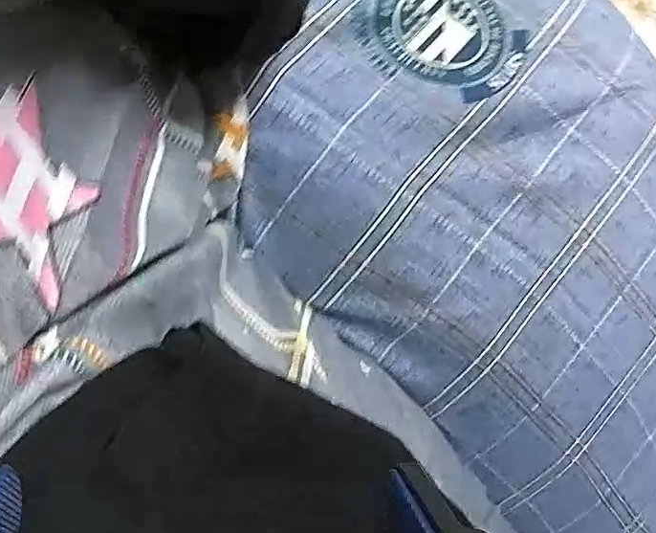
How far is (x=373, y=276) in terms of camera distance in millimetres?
530

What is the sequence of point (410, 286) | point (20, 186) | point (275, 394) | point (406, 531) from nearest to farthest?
point (406, 531)
point (20, 186)
point (275, 394)
point (410, 286)

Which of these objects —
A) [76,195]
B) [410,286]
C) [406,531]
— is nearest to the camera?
[406,531]

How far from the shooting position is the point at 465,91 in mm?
520

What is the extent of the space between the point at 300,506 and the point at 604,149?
0.470 metres

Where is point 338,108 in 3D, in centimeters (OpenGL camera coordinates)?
(1.2, 13.7, -50.5)

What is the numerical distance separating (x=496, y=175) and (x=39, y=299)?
42.8 centimetres

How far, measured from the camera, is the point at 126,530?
191 millimetres

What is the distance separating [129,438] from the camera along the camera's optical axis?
0.217 metres

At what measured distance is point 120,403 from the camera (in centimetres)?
22.5

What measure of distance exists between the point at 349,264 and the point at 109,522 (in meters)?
0.366

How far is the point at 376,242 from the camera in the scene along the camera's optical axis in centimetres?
52.3

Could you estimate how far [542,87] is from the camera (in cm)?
53.1

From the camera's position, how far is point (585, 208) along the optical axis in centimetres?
54.7

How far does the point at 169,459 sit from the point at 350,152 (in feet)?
1.132

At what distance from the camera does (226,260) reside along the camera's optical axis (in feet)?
1.428

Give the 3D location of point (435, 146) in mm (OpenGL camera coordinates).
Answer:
(99, 107, -521)

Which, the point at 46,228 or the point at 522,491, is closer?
the point at 46,228

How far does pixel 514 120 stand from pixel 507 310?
0.582 feet

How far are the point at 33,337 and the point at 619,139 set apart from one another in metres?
0.562

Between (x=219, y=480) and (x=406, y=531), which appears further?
(x=219, y=480)

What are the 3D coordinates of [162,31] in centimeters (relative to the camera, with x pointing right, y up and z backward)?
(-9.0, 13.8, -31.4)
